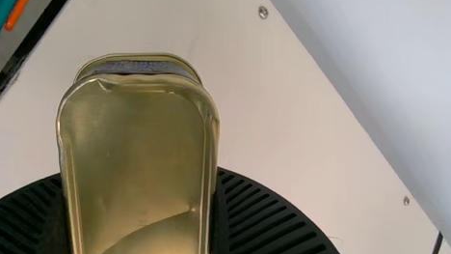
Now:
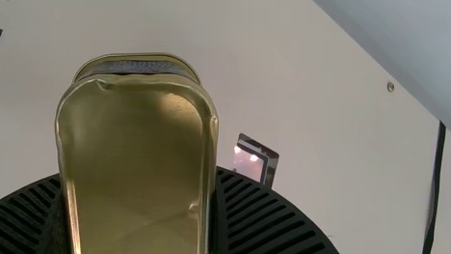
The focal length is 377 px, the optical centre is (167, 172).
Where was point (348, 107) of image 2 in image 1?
[377, 217]
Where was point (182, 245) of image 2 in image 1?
moved
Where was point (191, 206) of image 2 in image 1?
moved
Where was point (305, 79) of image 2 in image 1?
[350, 192]
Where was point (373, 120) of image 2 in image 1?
[394, 229]
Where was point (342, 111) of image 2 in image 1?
[372, 220]
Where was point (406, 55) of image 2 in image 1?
[431, 178]
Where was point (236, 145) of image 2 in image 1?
hidden
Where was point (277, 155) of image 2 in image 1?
hidden
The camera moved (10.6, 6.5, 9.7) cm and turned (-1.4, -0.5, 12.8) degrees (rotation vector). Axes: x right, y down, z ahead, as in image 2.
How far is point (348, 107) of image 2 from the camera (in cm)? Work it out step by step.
Match in image 1: (377, 217)
Lens distortion: small
Corrected for the turn = (377, 217) rotated by (1.4, 0.5, -12.8) degrees = (385, 160)
Shift in y = 160 − 107 = 53 px
Pixels from centre = 160 − 172 = -12 px
Depth = (focal length × move down − pixels from centre × move ahead) / shift = (377 × 6.5 − (-12) × 9.7) / 53 = (2450.5 − (-116.4)) / 53 = 2566.9 / 53 = 48.4 cm
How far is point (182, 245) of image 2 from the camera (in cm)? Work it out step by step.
Match in image 1: it moved, so can't triangulate
Estimated depth ≈ 12.1 cm
